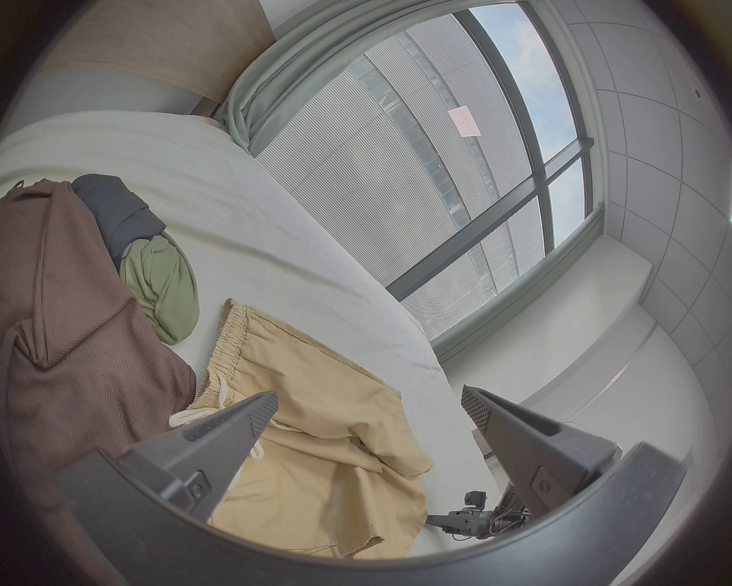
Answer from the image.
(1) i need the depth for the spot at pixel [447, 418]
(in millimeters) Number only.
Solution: 723
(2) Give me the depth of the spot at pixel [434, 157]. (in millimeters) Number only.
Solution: 1047
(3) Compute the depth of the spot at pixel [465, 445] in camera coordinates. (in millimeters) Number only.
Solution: 675
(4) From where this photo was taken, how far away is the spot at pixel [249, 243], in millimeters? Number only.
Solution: 388
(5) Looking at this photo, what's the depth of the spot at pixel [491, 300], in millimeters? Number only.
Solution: 1672
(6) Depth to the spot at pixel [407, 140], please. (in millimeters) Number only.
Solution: 964
